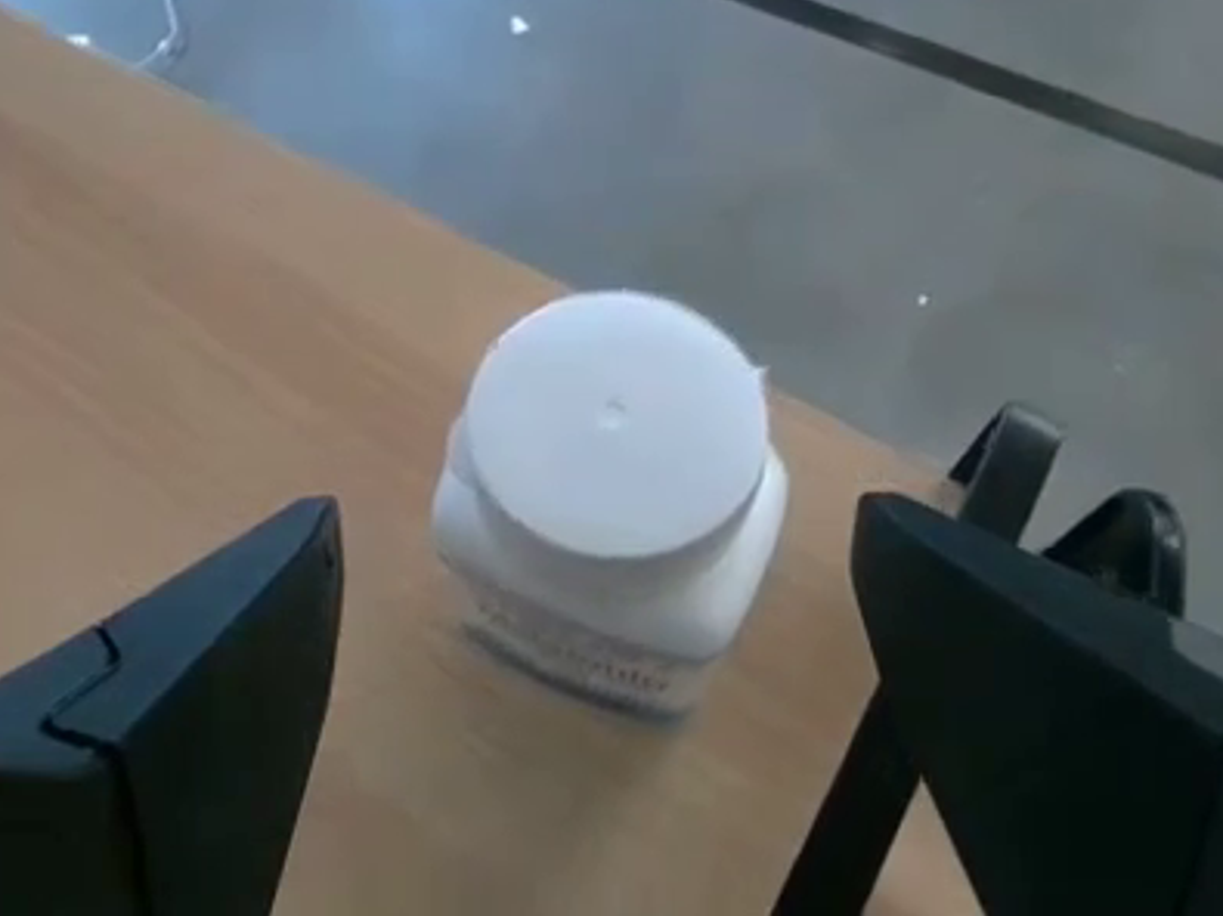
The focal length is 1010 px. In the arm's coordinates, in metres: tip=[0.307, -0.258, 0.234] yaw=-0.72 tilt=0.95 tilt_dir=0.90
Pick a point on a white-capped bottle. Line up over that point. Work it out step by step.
White-capped bottle: at (611, 499)
Going straight down, the gripper lands at: (612, 593)
Offset right in the picture ≈ 0.000 m
Offset up in the picture ≈ 0.009 m
Picture right, in the arm's axes = (cos(yaw), sin(yaw)) = (cos(-0.72), sin(-0.72)) = (0.752, -0.659)
Picture up, in the arm's axes = (-sin(yaw), cos(yaw)) = (0.659, 0.752)
Move = offset right × picture right + offset up × picture up = 0.000 × (0.752, -0.659) + 0.009 × (0.659, 0.752) = (0.006, 0.007) m
New position = tip + move = (0.307, -0.258) + (0.006, 0.007) = (0.313, -0.251) m
Distance to move = √(0.006² + 0.007²) = 0.009 m
Lined up before the move (within 0.02 m)? 0.009 < 0.02, so yes
